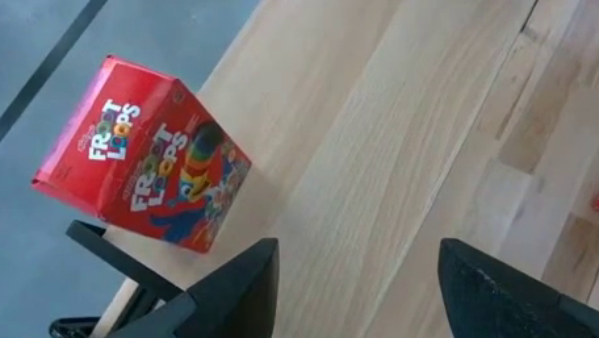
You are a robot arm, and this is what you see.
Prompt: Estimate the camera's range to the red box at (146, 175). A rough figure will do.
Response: Maybe 21 cm.

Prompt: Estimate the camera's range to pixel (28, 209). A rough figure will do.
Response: Maybe 153 cm.

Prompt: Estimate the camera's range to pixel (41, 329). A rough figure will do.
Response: Maybe 137 cm.

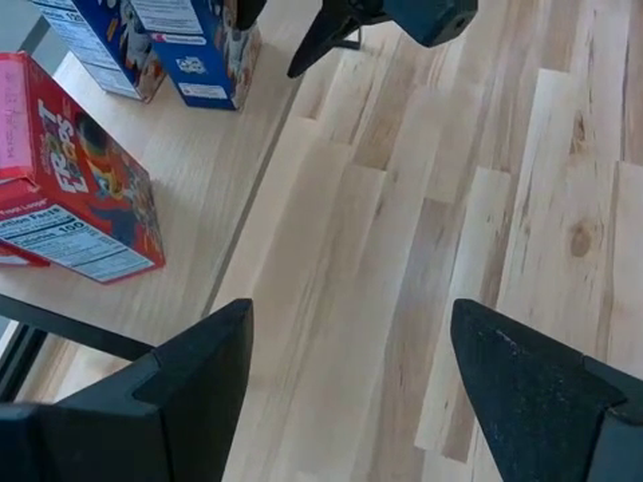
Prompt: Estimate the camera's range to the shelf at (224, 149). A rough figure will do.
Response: Maybe 31 cm.

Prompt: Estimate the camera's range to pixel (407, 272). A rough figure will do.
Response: Maybe 42 cm.

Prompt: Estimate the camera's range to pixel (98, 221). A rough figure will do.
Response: Maybe 21 cm.

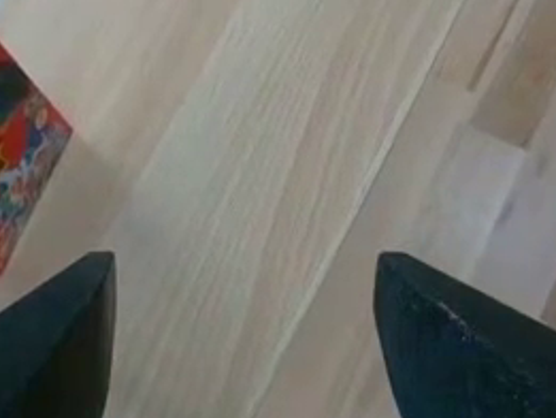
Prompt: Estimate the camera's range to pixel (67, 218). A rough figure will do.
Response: Maybe 29 cm.

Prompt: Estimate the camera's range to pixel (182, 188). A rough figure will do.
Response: Maybe 29 cm.

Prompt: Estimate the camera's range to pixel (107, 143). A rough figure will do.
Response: Maybe 30 cm.

